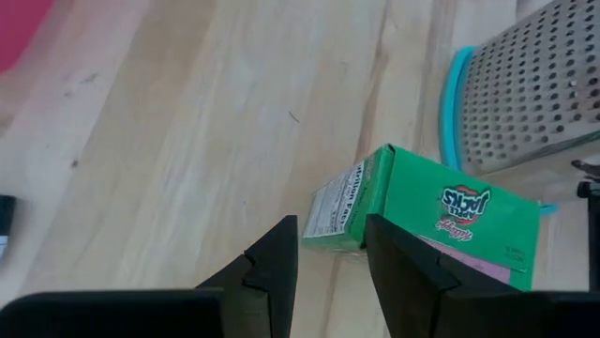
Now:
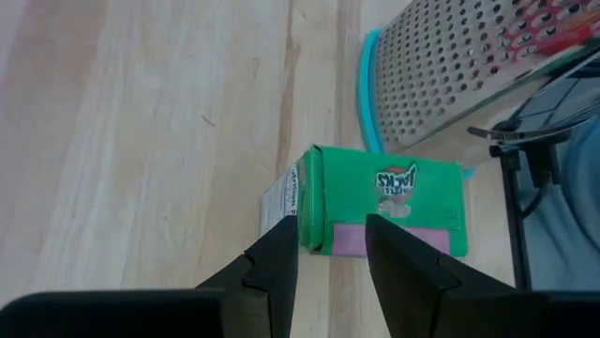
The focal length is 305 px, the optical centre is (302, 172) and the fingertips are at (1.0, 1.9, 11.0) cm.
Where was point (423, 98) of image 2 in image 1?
[509, 123]
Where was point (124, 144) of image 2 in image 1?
[216, 129]
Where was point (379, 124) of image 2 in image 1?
[461, 143]
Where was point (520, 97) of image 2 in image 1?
out of view
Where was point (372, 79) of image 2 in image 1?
[460, 97]
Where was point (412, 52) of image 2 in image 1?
[503, 76]
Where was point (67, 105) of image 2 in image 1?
[173, 87]
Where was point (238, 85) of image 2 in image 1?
[325, 87]
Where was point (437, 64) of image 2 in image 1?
[530, 91]
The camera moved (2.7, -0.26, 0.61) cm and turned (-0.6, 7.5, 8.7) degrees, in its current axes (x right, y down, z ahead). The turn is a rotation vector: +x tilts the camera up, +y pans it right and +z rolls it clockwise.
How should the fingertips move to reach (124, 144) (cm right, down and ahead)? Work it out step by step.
Same point in image 1: (216, 129)
Lens distortion: small
With the camera's turn undone = (216, 129) rotated by (0.6, -7.5, -8.7) degrees = (165, 141)
Parallax in x = 165 - 124 = 41 px
Pixels from centre = 165 - 302 = -137 px
Depth = (focal length × move right - pixels from centre × move ahead) / parallax = (305 × 2.7 - (-137) × 0.61) / 41 = (823.5 - (-83.57)) / 41 = 907.07 / 41 = 22.1 cm
Right of the camera ≈ -13.1 cm
Down from the camera ≈ -2.0 cm
From the fingertips = (right, down, depth) - fingertips = (-13.1, -2.0, 22.1) - (1.0, 1.9, 11.0) = (-14.1, -3.9, 11.1) cm
Between the fingers? no
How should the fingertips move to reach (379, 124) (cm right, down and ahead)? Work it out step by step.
Same point in image 1: (461, 143)
Lens distortion: small
With the camera's turn undone = (461, 143) rotated by (0.6, -7.5, -8.7) degrees = (408, 122)
Parallax in x = 408 - 379 = 29 px
Pixels from centre = 408 - 302 = 106 px
Depth = (focal length × move right - pixels from centre × move ahead) / parallax = (305 × 2.7 - 106 × 0.61) / 29 = (823.5 - 64.66) / 29 = 758.84 / 29 = 26.2 cm
Right of the camera = (x - centre x) × depth / focal length = (379 - 302) × 26.2 / 305 = 6.6 cm
Down from the camera = (y - centre y) × depth / focal length = (124 - 172) × 26.2 / 305 = -4.1 cm
From the fingertips = (right, down, depth) - fingertips = (6.6, -4.1, 26.2) - (1.0, 1.9, 11.0) = (5.6, -6.0, 15.2) cm
Between the fingers? no
